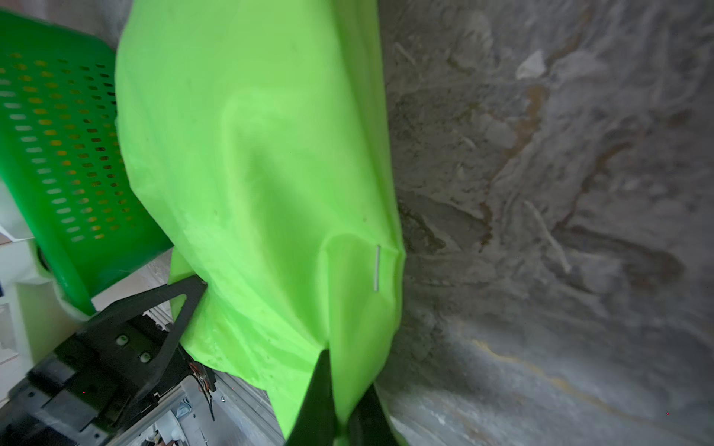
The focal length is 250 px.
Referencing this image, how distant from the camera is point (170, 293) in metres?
0.198

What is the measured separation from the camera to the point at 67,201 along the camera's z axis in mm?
201

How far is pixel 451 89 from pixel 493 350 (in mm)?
91

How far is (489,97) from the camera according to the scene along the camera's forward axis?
7.2 cm

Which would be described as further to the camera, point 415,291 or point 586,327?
point 415,291

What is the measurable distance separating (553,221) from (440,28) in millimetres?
62

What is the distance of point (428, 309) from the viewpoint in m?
0.110

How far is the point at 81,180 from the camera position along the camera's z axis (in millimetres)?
207

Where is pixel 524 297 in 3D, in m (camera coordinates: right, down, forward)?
(0.060, 0.024, 0.084)

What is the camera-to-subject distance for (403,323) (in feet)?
0.401

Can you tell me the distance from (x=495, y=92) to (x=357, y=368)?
0.086 metres

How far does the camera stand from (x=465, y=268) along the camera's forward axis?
0.094 m

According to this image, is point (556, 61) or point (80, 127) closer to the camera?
point (556, 61)

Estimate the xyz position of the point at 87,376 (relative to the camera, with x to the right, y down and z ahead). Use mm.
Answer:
(-173, 98, 167)

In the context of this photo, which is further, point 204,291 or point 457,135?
point 204,291

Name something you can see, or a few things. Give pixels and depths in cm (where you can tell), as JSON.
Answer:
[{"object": "raincoat", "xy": [263, 173]}, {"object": "perforated basket", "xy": [58, 154], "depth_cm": 19.8}]

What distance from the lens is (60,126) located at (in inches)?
7.87

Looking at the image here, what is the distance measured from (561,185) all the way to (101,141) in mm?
316
